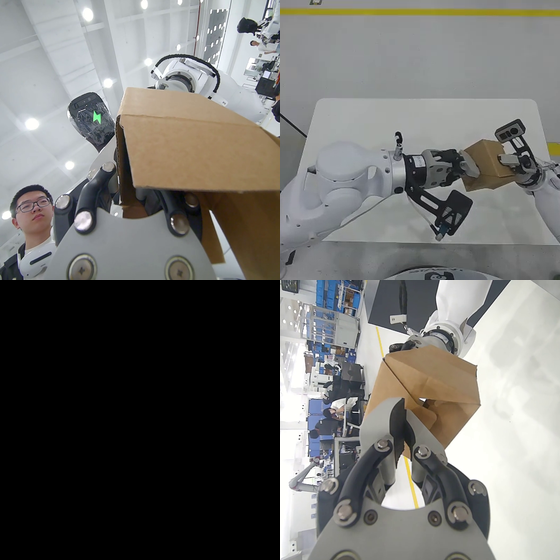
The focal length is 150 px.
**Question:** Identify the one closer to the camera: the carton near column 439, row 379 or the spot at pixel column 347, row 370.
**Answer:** I'd say the carton near column 439, row 379.

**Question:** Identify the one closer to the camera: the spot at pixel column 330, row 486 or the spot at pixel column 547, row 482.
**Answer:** I'd say the spot at pixel column 330, row 486.

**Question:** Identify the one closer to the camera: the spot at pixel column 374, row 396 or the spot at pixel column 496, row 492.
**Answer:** I'd say the spot at pixel column 374, row 396.

